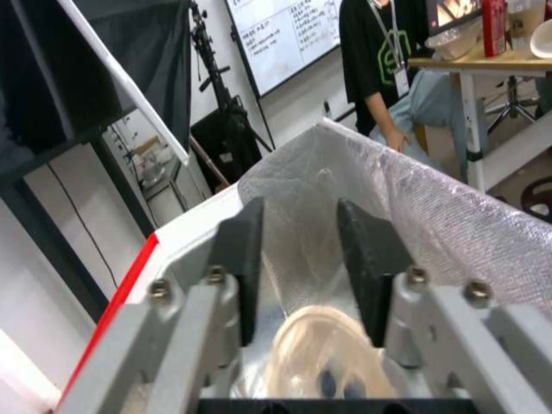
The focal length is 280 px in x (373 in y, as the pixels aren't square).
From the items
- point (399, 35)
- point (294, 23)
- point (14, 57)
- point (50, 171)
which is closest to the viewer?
point (14, 57)

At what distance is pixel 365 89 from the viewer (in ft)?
4.434

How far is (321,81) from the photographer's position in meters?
2.401

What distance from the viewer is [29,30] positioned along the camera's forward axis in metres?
0.760

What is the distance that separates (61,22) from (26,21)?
0.153 meters

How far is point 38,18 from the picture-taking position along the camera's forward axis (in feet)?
2.645

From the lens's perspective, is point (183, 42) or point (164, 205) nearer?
point (183, 42)

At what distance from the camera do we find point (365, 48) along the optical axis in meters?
1.336

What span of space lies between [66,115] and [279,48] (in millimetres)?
1634

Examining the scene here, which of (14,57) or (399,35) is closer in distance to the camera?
(14,57)

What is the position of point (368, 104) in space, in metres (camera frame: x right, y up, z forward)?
(0.463, 0.388, 1.366)

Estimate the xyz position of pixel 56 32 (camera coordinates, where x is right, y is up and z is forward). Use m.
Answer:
(-0.680, 0.414, 0.856)

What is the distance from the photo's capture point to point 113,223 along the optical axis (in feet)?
3.631

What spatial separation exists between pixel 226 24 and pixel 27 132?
1716 mm

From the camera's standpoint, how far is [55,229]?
0.720 m

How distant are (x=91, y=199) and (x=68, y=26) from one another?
1.470 feet

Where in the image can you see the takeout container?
(325, 359)

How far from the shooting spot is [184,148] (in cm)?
106.8
